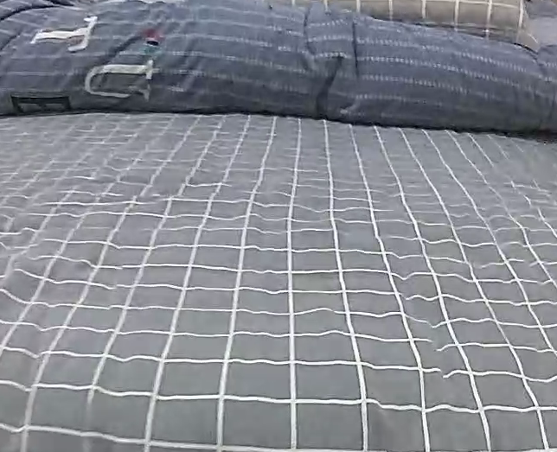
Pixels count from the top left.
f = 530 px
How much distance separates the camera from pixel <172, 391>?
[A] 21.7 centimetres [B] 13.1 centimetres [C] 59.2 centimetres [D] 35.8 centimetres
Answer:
D
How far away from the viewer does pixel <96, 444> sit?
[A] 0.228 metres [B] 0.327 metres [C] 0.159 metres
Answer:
B
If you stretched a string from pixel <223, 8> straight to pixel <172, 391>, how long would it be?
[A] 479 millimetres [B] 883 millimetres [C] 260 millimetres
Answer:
B
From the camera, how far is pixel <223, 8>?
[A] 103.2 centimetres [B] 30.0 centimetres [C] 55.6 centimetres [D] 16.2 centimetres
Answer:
A
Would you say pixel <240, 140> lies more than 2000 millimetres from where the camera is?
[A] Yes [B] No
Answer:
B
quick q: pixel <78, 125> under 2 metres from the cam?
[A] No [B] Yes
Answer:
B
